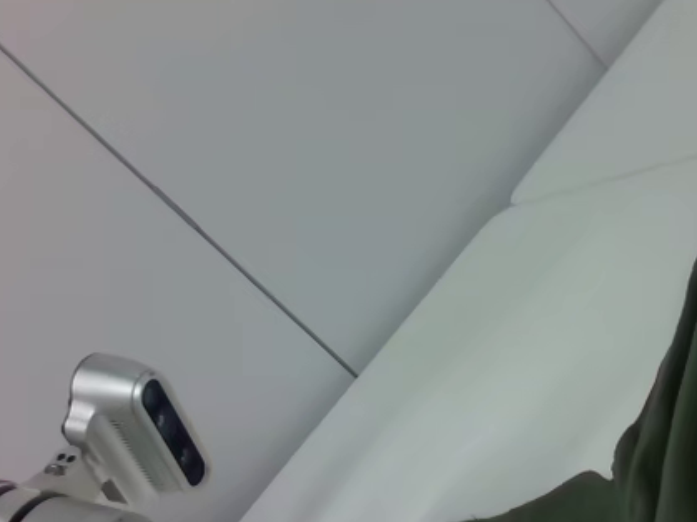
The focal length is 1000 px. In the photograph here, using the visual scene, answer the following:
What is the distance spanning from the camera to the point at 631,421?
0.477 m

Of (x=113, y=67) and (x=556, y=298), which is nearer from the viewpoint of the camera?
(x=556, y=298)

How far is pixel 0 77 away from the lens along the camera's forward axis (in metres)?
0.797

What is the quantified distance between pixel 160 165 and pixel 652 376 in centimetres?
47.9

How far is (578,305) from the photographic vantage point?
623 millimetres

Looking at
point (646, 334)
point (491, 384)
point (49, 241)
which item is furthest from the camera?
point (49, 241)

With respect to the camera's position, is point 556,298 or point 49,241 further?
point 49,241

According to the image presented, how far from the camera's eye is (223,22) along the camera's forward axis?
33.73 inches

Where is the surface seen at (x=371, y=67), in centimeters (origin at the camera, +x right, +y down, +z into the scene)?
(2.1, -17.1, 90.0)

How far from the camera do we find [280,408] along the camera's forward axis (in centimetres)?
86.2

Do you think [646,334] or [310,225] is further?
[310,225]

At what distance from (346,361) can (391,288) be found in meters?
0.078

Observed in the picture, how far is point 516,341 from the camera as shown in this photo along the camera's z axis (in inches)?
25.86

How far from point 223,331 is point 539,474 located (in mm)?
399

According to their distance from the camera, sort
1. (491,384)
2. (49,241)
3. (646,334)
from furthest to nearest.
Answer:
(49,241)
(491,384)
(646,334)

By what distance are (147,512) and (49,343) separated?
0.157 meters

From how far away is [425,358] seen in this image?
2.529 feet

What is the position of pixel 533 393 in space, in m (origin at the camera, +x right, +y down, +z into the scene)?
(0.108, 0.078, 0.583)

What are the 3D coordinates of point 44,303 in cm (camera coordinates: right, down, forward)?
(-23.5, 3.3, 80.1)

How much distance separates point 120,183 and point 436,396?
31.6 centimetres

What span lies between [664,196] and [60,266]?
1.509 ft

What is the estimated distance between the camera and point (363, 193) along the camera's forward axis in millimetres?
894

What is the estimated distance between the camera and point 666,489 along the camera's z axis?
1.287 feet
